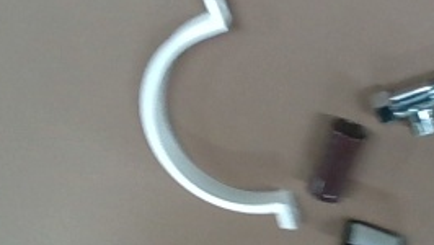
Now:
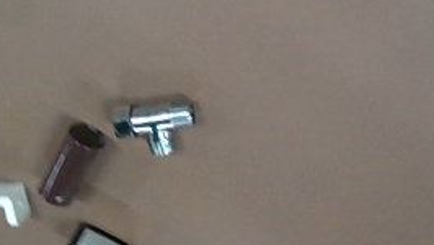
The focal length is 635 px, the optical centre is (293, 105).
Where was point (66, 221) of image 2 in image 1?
[332, 220]
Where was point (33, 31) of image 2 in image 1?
[283, 37]
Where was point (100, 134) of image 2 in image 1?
[358, 126]
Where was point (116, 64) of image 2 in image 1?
[367, 53]
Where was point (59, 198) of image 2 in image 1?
[328, 196]
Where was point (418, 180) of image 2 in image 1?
out of view
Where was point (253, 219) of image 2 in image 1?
out of view
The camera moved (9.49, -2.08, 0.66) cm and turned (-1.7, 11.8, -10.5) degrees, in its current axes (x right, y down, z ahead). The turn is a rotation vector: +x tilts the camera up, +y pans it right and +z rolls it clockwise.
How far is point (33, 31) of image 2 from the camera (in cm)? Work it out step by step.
Match in image 1: (283, 37)
Lens distortion: small
Corrected for the turn = (283, 37) rotated by (1.7, -11.8, 10.5) degrees = (165, 3)
Disparity in x = 165 − 33 = 132 px
Pixels from centre = 165 − 293 = -128 px
Depth = (focal length × move right − pixels from centre × move ahead) ÷ disparity = (635 × 9.49 − (-128) × 0.66) ÷ 132 = (6026.15 − (-84.48)) ÷ 132 = 6110.63 ÷ 132 = 46.3 cm
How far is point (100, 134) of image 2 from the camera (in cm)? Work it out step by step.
Match in image 1: (358, 126)
Lens distortion: small
Corrected for the turn = (358, 126) rotated by (1.7, -11.8, 10.5) degrees = (224, 107)
Disparity in x = 224 − 100 = 124 px
Pixels from centre = 224 − 293 = -69 px
Depth = (focal length × move right − pixels from centre × move ahead) ÷ disparity = (635 × 9.49 − (-69) × 0.66) ÷ 124 = (6026.15 − (-45.54)) ÷ 124 = 6071.69 ÷ 124 = 49.0 cm
